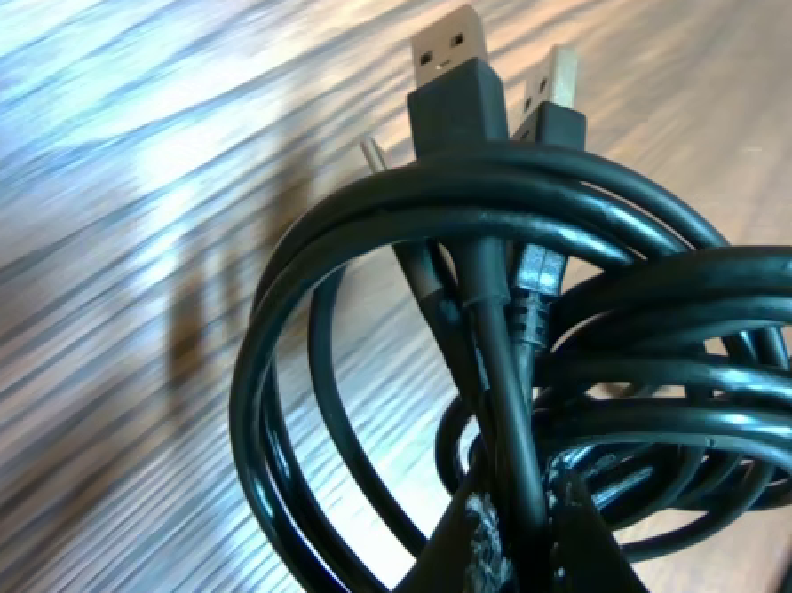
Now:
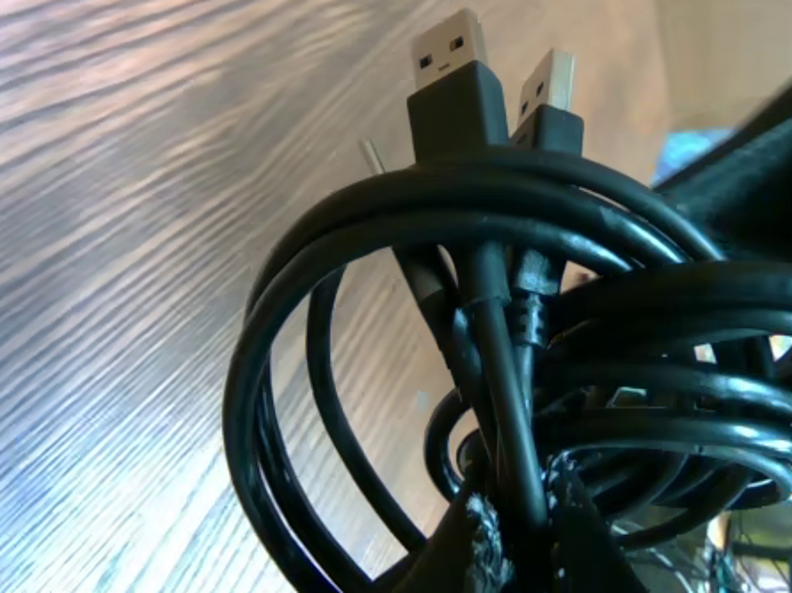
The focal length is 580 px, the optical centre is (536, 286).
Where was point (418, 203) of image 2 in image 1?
on the gripper
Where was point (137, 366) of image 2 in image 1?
hidden
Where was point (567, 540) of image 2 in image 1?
on the gripper
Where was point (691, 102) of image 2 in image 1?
out of view
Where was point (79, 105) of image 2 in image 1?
[590, 8]
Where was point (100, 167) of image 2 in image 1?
[598, 67]
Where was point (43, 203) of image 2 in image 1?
hidden
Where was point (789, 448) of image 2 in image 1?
moved
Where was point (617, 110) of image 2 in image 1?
out of view
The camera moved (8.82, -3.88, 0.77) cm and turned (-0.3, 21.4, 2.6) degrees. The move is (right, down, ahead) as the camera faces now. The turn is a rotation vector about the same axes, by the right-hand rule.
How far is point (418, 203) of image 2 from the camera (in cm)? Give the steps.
In image 1: it moves with the camera, so can't triangulate
Depth: about 7.9 cm
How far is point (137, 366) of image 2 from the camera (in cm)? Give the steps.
In image 1: hidden, so can't triangulate
Depth: about 20.4 cm
